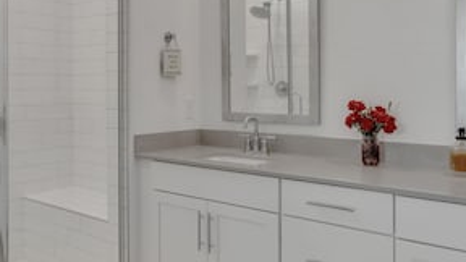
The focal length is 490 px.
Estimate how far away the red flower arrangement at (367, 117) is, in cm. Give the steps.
Edges: (344, 115), (398, 123)
Actual size ≈ 24.8 cm
Size in pixels = √((398 − 344)² + (123 − 115)²) = 55 px
Distance = focal length × actual size ÷ size in pixels = 490 × 24.8 ÷ 55 = 220.9 cm
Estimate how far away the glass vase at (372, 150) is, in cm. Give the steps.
Edges: (371, 133), (371, 166)
Actual size ≈ 15.2 cm
Size in pixels = 166 − 133 = 33 px
Distance = focal length × actual size ÷ size in pixels = 490 × 15.2 ÷ 33 = 225.7 cm
